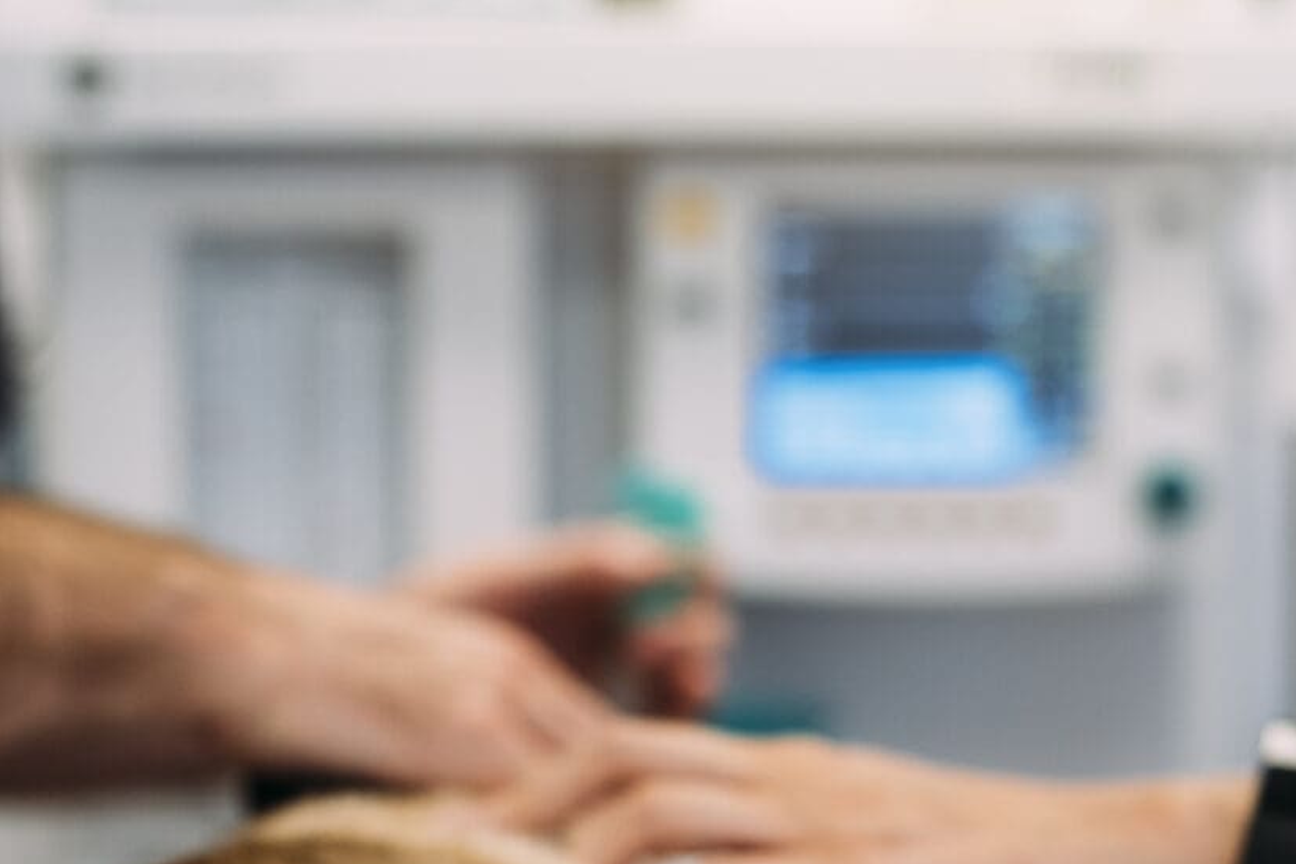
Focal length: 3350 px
Q: Let me know the depth of the machine control panel.
A: 4.9ft.
Q: distance from camera to the spot at 1260,516?
A: 5.4ft.
Q: Estimate the true distance between the machine control panel @ 932,372 and the black wristwatch @ 1287,860.
A: 2.4ft.
Q: Give me the direct distance from the spot at 1260,516 to the spot at 306,388.
A: 1.6ft.
Q: Which is nearer in depth, the black wristwatch or the spot at 1027,707?
A: The black wristwatch.
Q: Depth ordering question: the spot at 166,659 in front of the spot at 306,388 relative to the camera? (yes/no)
A: Yes.
Q: If you stretched a string from the spot at 1027,707 straight to the spot at 166,659, how long would it be?
A: 2.5ft.
